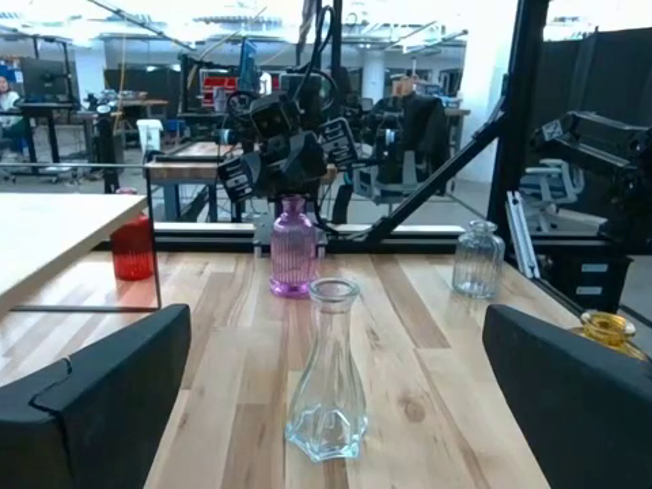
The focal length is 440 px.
Farther one, the spot at (359, 412) or the spot at (363, 68)?
The spot at (363, 68)
Say the depth of the spot at (67, 323).
19.5 inches
Give the depth of the spot at (101, 49) relative to the camera.
162.6 inches
Estimate depth: the spot at (477, 136).
28.5 inches
How far back from the lens is the spot at (527, 98)?
27.7 inches
